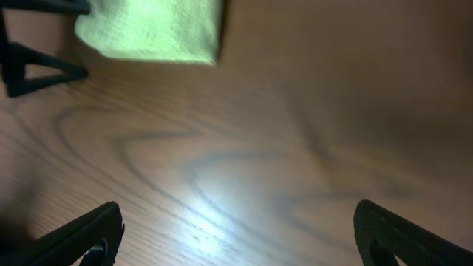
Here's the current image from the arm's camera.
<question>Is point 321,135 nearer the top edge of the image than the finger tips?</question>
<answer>yes</answer>
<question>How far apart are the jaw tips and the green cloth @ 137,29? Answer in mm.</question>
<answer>218</answer>
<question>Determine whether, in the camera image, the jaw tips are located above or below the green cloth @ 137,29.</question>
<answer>below</answer>
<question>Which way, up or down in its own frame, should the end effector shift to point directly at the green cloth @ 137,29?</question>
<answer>up</answer>
